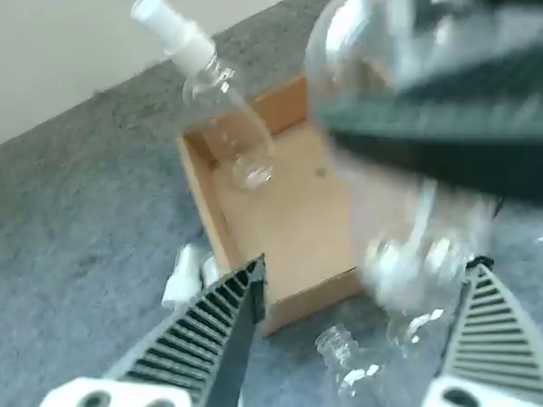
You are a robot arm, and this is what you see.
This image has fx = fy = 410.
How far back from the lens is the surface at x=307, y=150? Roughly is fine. Maybe 31 centimeters.
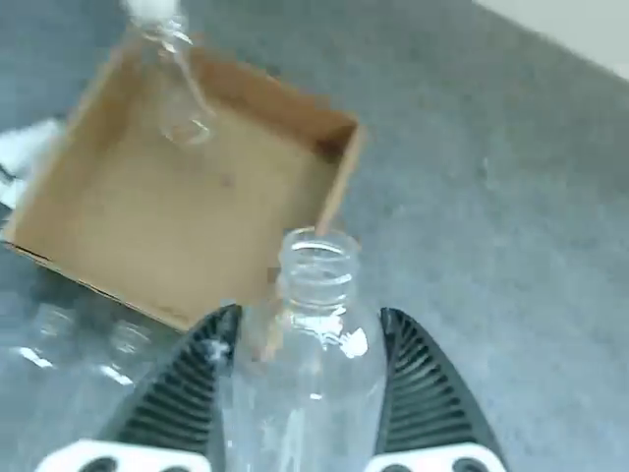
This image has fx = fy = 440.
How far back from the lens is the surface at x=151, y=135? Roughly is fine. Maybe 29 centimeters.
